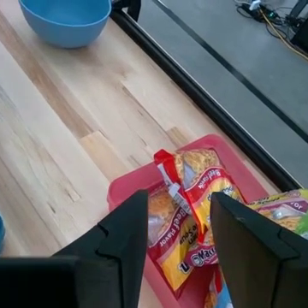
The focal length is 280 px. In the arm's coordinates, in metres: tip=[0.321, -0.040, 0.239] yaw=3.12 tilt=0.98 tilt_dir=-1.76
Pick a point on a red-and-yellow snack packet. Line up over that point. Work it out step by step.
Red-and-yellow snack packet: pixel (182, 221)
Going straight down, the gripper lands at: (107, 295)
Gap right in the picture ~ 0.074 m
Gap up in the picture ~ 0.075 m
Picture right, in the arm's axes = (cos(yaw), sin(yaw)) = (cos(3.12), sin(3.12)) = (-1.000, 0.022)
Picture up, in the arm's axes = (-sin(yaw), cos(yaw)) = (-0.022, -1.000)
Move = gap right * picture right + gap up * picture up = 0.074 * (-1.000, 0.022) + 0.075 * (-0.022, -1.000) = (-0.076, -0.073) m
Target = tip + move = (0.321, -0.040) + (-0.076, -0.073) = (0.245, -0.113) m
Length of the move = sqrt((-0.076)**2 + (-0.073)**2) = 0.105 m
Lined up before the move (within 0.02 m)? 0.105 >= 0.02, so no
